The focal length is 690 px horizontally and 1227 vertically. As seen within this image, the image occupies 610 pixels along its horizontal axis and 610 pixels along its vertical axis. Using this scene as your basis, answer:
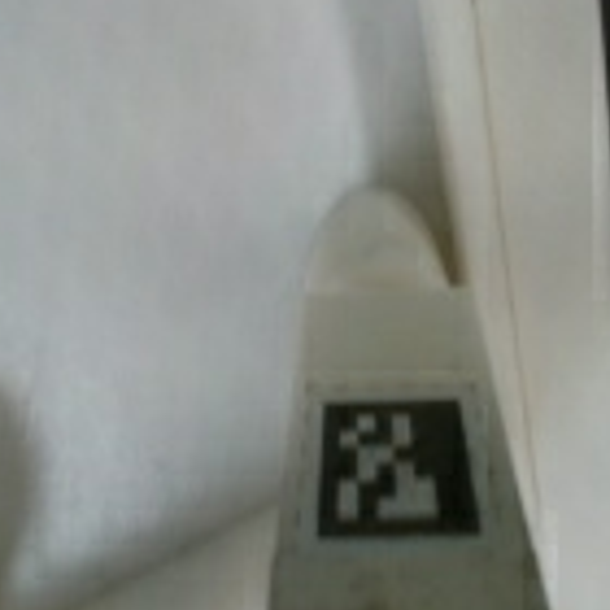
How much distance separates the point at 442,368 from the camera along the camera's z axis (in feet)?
0.31

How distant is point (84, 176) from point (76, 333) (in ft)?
0.07

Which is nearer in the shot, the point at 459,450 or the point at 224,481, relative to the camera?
the point at 459,450

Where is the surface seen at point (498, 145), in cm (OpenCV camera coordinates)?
(3.5, -1.6, 12.2)

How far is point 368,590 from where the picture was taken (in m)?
0.07

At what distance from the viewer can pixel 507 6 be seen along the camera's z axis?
0.385 ft

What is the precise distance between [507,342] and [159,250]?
76mm

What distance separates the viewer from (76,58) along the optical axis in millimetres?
147

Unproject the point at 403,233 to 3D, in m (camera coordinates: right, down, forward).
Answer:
(0.020, -0.008, 0.138)

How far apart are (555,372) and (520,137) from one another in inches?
1.08

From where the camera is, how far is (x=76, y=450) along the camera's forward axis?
6.43 inches

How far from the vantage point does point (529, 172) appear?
0.12 m

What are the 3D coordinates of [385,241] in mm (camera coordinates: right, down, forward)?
(16, -7, 135)

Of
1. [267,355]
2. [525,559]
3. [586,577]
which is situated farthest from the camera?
[267,355]

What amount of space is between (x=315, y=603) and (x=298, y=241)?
3.46 inches

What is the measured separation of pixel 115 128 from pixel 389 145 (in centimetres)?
5.8

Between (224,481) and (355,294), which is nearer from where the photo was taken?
(355,294)

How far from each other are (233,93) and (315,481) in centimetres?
7.8

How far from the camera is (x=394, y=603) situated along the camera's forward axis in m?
0.07

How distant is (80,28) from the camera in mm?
145

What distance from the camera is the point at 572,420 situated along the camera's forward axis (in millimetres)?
132

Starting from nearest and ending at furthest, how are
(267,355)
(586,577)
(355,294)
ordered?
(355,294) → (586,577) → (267,355)

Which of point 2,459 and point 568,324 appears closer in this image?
point 568,324
